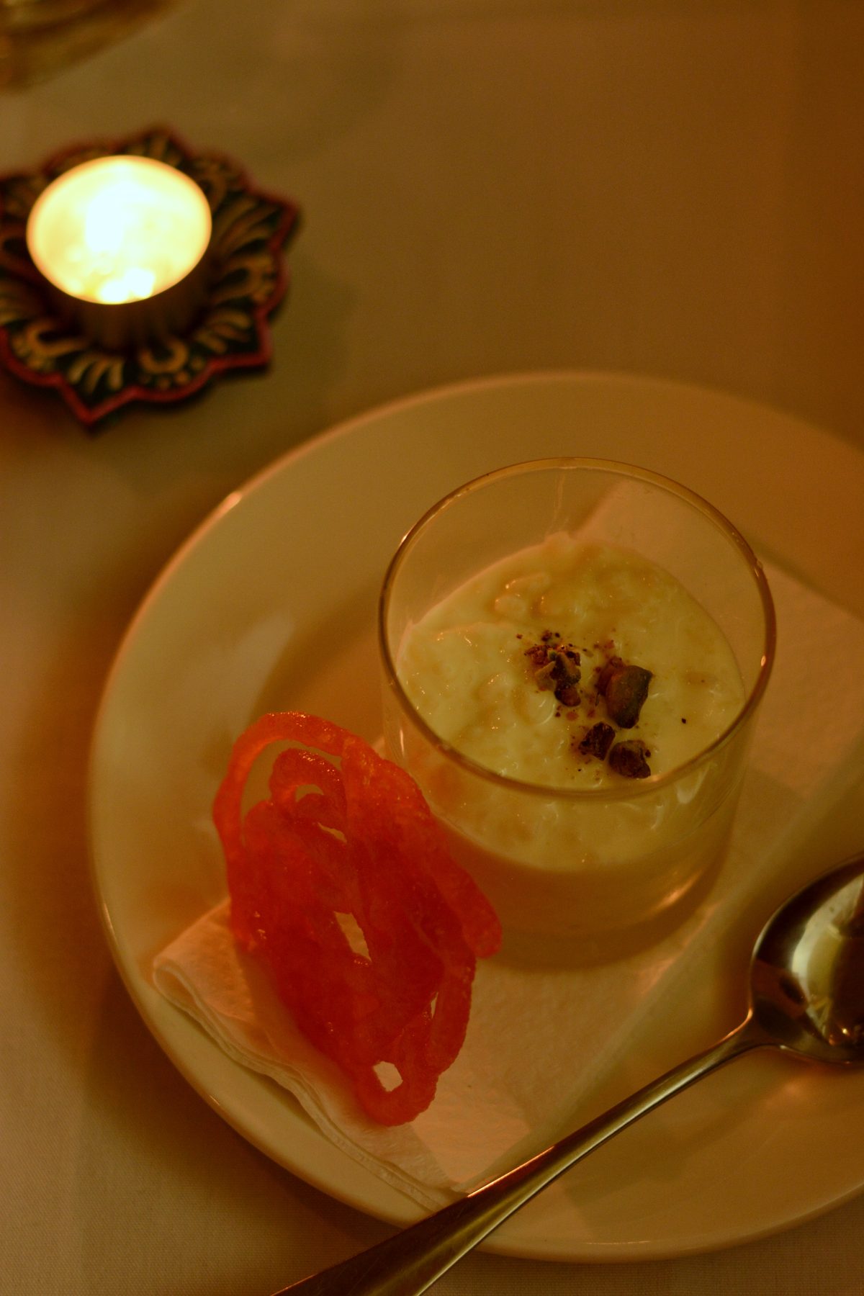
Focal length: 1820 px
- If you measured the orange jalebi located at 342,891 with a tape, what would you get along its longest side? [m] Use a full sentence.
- The overall length of the orange jalebi located at 342,891 works out to 0.070 metres.
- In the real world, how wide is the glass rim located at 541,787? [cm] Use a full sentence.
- The glass rim located at 541,787 is roughly 6.7 centimetres across.
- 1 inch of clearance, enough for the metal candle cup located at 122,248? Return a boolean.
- false
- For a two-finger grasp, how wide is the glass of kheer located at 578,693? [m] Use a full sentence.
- In reality, the glass of kheer located at 578,693 is 0.068 metres wide.
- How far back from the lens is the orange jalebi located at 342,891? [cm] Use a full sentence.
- The distance between the lens and the orange jalebi located at 342,891 is 31.0 centimetres.
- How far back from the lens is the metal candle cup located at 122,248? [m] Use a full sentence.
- The metal candle cup located at 122,248 lies at roughly 0.414 metres from the camera.
